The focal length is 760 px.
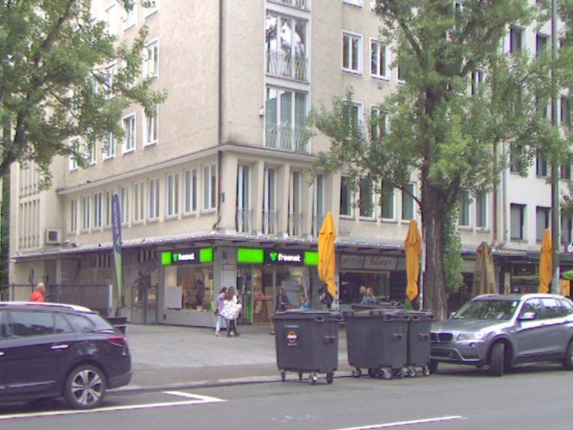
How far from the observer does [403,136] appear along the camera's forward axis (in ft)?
72.9

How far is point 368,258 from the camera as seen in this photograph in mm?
32994

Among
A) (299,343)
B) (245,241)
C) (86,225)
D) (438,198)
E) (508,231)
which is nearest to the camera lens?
(299,343)

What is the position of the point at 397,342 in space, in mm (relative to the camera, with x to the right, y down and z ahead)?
(2165, 2485, 15756)

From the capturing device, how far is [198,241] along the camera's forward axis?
1145 inches

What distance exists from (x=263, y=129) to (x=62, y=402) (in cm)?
2042

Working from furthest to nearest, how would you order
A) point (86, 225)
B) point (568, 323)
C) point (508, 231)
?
point (508, 231), point (86, 225), point (568, 323)

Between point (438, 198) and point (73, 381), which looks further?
point (438, 198)

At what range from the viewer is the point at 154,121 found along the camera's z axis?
32.1 metres

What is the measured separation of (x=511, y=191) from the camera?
39676 millimetres

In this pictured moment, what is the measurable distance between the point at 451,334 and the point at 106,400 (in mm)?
8417

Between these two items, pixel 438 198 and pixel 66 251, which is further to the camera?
pixel 66 251

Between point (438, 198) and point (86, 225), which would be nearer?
point (438, 198)

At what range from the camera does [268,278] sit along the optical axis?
30991 millimetres

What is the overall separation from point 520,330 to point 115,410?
10.6 metres

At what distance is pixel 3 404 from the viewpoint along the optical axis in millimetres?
9647

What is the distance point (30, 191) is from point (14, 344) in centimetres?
3195

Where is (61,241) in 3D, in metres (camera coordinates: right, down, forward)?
(-11.26, 1.25, 36.88)

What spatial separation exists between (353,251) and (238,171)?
633cm

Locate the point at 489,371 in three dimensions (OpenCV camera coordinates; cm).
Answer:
(399, 303, 1604)

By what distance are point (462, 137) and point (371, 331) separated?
8394mm

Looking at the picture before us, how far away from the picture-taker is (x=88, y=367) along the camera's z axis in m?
10.3

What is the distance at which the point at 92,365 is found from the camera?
10429 mm
